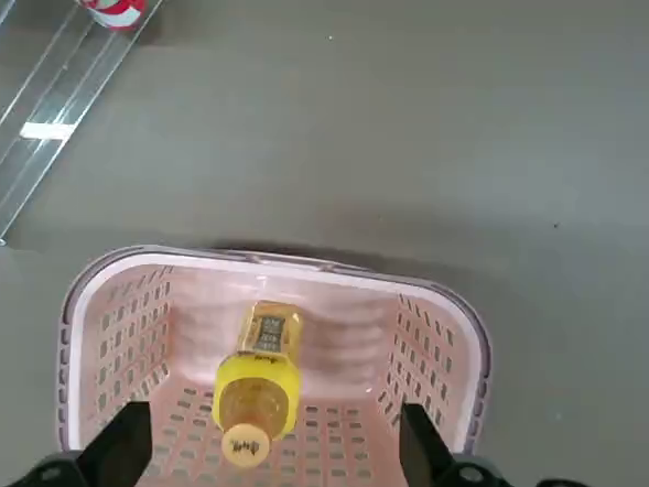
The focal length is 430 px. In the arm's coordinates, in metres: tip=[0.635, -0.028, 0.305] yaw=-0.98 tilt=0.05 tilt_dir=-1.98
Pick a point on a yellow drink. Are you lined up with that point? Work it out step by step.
Yellow drink: at (257, 376)
Where the gripper would land: (290, 270)
Gap right in the picture ≈ -0.020 m
Gap up in the picture ≈ -0.043 m
Picture right, in the arm's axes = (cos(yaw), sin(yaw)) = (cos(-0.98), sin(-0.98)) = (0.557, -0.830)
Picture up, in the arm's axes = (-sin(yaw), cos(yaw)) = (0.830, 0.557)
Move = gap right * picture right + gap up * picture up = -0.020 * (0.557, -0.830) + (-0.043) * (0.830, 0.557) = (-0.047, -0.007) m
Goal = tip + move = (0.635, -0.028) + (-0.047, -0.007) = (0.588, -0.035) m
Length of the move = sqrt((-0.047)^2 + (-0.007)^2) = 0.048 m
Lined up (within 0.02 m)? 0.048 >= 0.02, so no
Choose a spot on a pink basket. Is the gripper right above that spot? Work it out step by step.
Pink basket: at (90, 332)
Where the gripper would land: (290, 270)
Gap right in the picture ≈ -0.138 m
Gap up in the picture ≈ -0.016 m
Picture right, in the arm's axes = (cos(yaw), sin(yaw)) = (cos(-0.98), sin(-0.98)) = (0.557, -0.830)
Picture up, in the arm's axes = (-sin(yaw), cos(yaw)) = (0.830, 0.557)
Move = gap right * picture right + gap up * picture up = -0.138 * (0.557, -0.830) + (-0.016) * (0.830, 0.557) = (-0.090, 0.106) m
Goal = tip + move = (0.635, -0.028) + (-0.090, 0.106) = (0.545, 0.078) m
Length of the move = sqrt((-0.090)^2 + 0.106^2) = 0.139 m
Lined up (within 0.02 m)? 0.139 >= 0.02, so no
